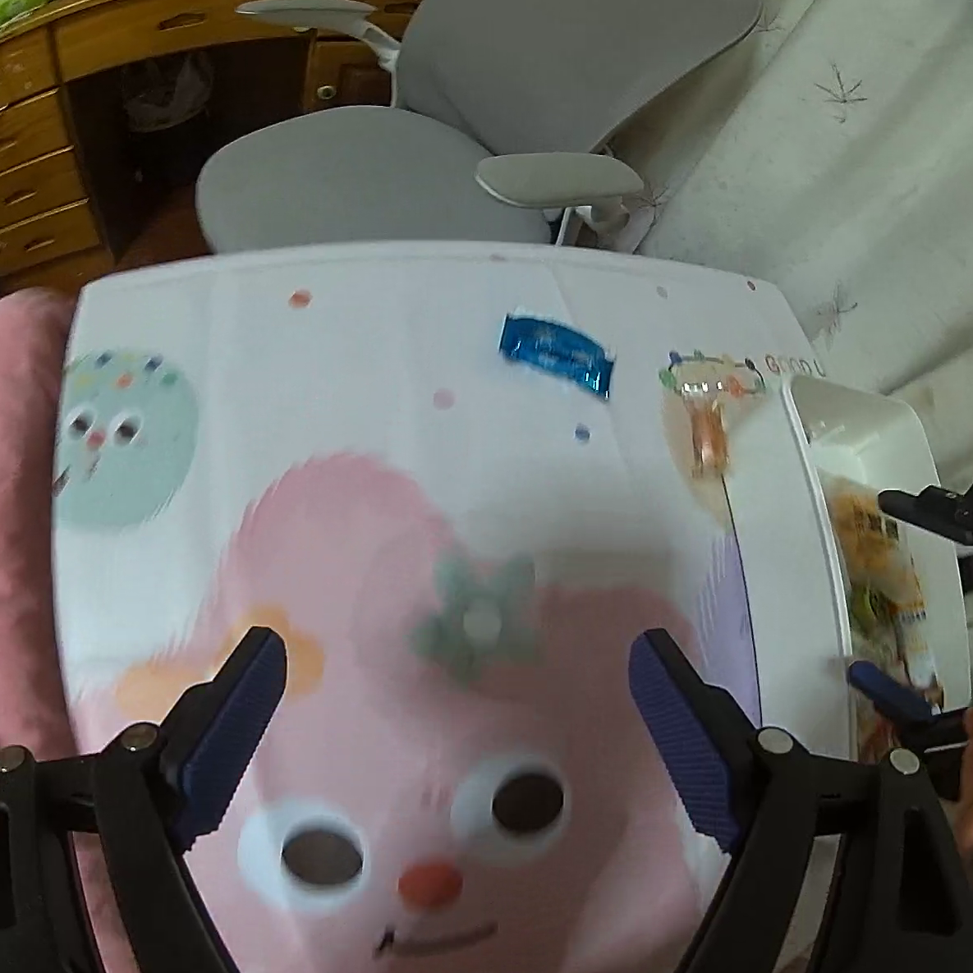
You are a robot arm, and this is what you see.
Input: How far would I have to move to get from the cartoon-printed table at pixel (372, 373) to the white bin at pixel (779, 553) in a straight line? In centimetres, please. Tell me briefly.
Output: ~27.8 centimetres
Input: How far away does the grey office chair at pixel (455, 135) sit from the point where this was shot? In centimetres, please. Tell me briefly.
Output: Estimated at 67.8 centimetres.
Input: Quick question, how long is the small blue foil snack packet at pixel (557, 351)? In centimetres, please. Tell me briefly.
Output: Estimated 7.7 centimetres.
